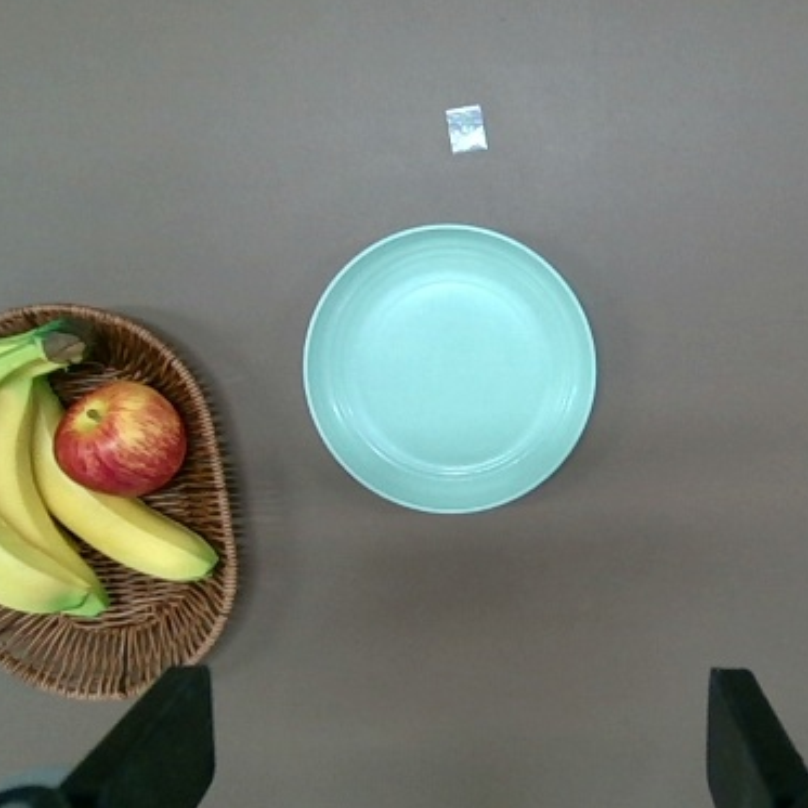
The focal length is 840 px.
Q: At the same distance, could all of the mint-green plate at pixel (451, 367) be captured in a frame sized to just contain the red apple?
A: No.
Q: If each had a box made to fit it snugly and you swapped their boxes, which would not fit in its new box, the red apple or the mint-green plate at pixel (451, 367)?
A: The mint-green plate.
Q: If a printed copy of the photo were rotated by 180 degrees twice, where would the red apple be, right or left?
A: Left.
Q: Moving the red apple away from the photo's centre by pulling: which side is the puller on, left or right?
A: Left.
